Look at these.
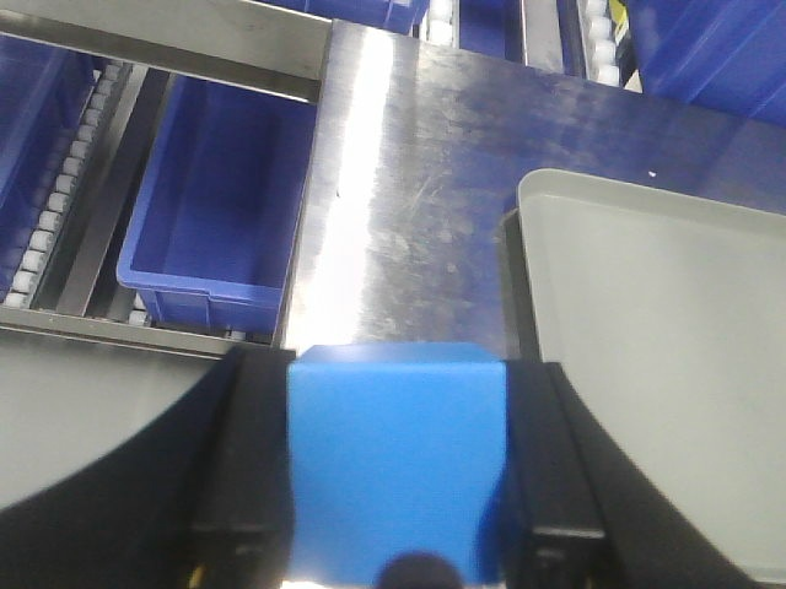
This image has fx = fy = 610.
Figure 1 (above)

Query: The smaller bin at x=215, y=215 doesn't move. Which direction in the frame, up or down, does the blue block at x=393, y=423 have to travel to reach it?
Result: up
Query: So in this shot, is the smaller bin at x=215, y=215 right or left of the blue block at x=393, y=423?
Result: left
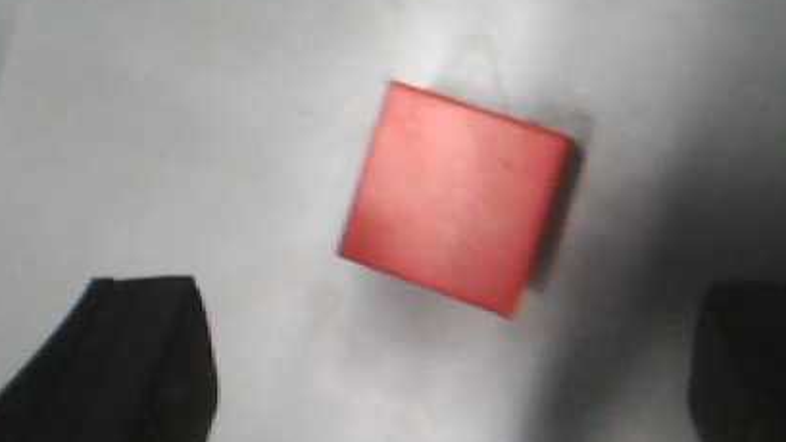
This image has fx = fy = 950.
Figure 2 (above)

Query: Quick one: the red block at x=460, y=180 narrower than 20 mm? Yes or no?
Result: no
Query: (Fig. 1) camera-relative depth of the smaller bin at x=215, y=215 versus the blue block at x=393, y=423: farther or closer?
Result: farther
